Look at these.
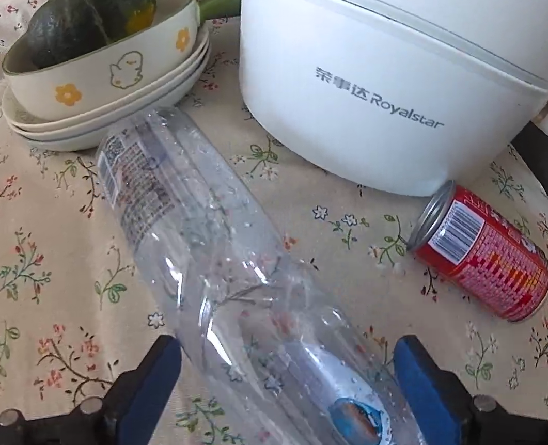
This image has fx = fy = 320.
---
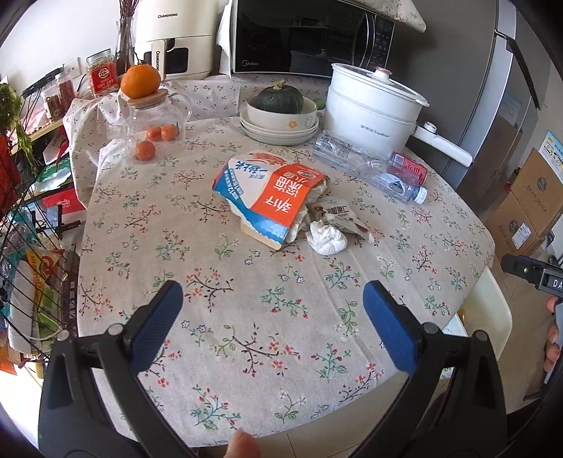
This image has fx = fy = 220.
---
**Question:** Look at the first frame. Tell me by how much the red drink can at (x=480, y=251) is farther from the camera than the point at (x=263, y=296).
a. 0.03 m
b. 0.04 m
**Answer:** a

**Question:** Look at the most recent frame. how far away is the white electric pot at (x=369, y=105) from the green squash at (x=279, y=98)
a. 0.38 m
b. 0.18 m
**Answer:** b

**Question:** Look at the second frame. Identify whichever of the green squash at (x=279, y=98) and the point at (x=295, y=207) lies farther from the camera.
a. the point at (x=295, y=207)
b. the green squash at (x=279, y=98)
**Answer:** b

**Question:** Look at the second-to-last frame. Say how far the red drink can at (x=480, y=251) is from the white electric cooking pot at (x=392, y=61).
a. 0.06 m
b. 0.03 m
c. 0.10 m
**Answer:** c

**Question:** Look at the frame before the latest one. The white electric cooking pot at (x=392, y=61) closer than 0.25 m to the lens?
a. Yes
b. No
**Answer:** a

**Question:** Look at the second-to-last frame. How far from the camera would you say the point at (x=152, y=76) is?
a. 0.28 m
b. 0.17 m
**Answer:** b

